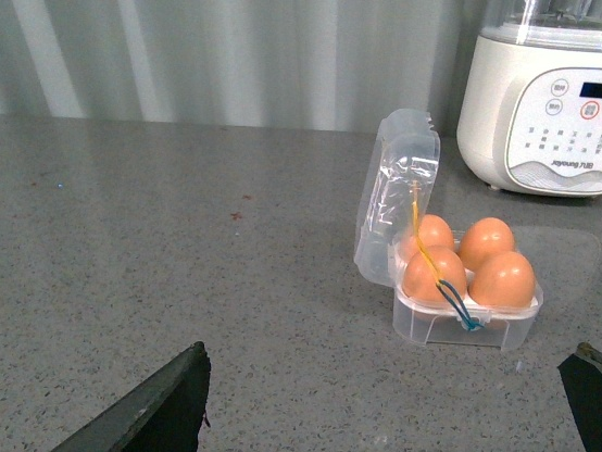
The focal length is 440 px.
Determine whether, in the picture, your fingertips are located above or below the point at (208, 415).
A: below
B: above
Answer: B
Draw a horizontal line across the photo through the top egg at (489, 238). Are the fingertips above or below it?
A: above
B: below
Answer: B
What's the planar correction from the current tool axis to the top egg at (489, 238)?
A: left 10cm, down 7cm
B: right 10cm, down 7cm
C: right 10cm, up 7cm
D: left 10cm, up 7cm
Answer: B
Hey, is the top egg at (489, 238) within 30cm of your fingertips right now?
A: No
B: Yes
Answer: B
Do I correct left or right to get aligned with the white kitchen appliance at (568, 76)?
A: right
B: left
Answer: A
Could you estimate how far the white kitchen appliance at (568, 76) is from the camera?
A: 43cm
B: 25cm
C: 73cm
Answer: A
